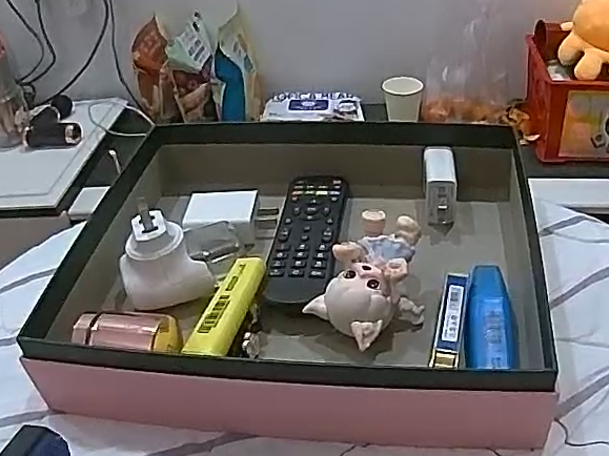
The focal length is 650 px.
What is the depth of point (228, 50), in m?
1.119
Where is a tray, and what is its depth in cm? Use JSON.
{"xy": [288, 401], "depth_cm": 31.4}
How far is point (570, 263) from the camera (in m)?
0.418
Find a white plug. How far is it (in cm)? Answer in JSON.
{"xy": [159, 265], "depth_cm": 38.7}
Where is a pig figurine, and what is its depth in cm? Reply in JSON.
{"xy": [364, 305], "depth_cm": 35.8}
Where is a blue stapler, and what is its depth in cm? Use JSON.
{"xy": [490, 320], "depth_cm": 36.2}
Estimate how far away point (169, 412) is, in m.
0.332
